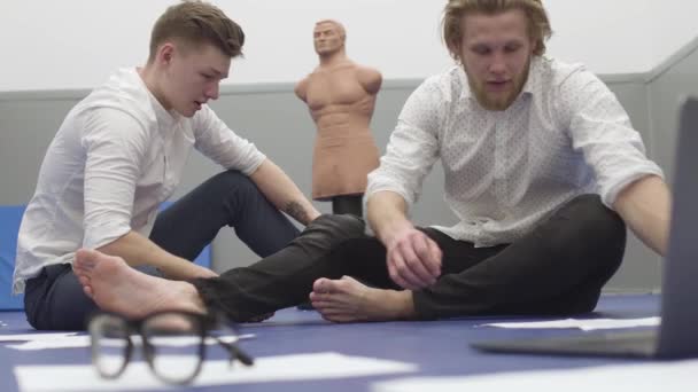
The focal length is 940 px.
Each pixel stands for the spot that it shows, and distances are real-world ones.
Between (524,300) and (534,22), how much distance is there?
45 centimetres

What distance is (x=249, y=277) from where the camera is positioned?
1.44 meters

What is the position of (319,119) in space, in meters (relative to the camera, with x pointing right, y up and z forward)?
(-0.09, 0.23, 2.90)

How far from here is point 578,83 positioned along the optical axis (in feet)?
4.96

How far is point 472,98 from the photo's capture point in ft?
5.17

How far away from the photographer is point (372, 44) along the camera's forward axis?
3771 mm

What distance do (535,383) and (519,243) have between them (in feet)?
2.76

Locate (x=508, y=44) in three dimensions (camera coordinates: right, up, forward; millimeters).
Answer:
(252, 241, 1496)

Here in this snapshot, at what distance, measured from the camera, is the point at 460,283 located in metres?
1.47

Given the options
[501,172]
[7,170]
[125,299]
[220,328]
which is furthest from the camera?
[7,170]

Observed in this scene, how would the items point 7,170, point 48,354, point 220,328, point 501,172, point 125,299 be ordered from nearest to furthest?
1. point 220,328
2. point 48,354
3. point 125,299
4. point 501,172
5. point 7,170

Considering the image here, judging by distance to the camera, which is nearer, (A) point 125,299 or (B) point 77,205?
(A) point 125,299

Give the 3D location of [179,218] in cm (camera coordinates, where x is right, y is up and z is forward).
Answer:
(-33, -4, 183)

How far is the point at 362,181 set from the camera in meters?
2.78

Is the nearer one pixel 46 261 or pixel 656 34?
pixel 46 261

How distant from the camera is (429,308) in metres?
1.47

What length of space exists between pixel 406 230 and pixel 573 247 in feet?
0.93

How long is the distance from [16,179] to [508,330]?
2670mm

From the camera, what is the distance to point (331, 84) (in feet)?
9.43

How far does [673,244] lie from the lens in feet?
2.14

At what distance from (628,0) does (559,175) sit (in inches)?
96.5

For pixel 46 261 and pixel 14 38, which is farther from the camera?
pixel 14 38

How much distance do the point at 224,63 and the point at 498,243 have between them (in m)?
0.62
